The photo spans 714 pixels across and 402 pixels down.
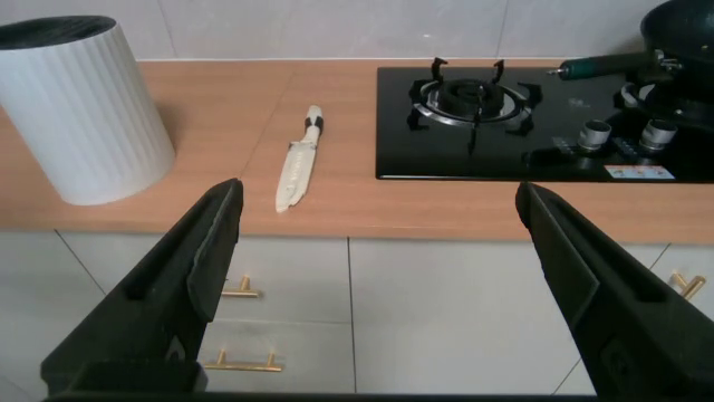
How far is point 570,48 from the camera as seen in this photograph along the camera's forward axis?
0.872 m

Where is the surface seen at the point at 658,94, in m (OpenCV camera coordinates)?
(0.500, -0.174, 0.597)

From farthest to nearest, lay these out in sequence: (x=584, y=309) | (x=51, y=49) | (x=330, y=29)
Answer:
(x=330, y=29), (x=51, y=49), (x=584, y=309)

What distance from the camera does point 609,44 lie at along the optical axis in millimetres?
862

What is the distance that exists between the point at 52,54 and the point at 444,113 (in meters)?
0.535

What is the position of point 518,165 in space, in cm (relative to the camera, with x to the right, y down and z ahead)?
(23.5, -4.9, 52.8)

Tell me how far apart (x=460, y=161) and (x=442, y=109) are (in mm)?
146

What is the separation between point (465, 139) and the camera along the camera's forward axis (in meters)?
0.579

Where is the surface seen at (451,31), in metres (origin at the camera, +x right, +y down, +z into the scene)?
(0.223, -0.395, 0.854)

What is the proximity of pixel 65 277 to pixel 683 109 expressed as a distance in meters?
1.010

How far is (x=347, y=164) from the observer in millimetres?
550

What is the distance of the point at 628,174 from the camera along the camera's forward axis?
506 mm

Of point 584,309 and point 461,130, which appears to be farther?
point 461,130

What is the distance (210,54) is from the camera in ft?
2.975

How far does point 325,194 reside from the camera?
0.504 metres

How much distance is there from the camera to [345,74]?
0.817m

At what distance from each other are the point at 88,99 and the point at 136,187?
133mm

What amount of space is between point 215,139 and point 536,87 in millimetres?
594

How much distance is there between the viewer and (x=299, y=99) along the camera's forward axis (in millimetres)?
724

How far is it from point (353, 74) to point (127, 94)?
47.3 centimetres

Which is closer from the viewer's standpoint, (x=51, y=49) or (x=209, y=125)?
(x=51, y=49)

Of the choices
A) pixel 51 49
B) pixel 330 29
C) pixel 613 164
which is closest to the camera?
pixel 51 49

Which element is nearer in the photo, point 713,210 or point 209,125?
point 713,210
